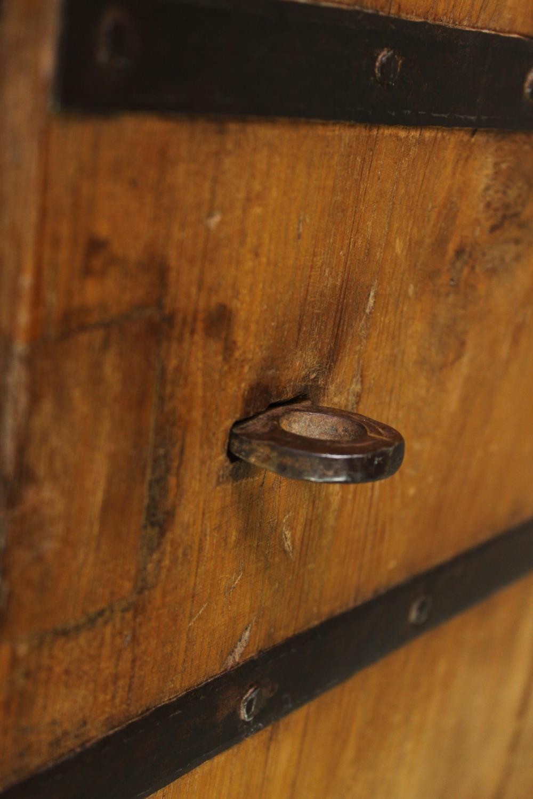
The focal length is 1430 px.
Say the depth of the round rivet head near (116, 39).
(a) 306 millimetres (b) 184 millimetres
a
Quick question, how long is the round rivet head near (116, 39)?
14 millimetres
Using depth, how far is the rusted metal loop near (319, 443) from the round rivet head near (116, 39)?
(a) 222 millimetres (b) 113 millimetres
b
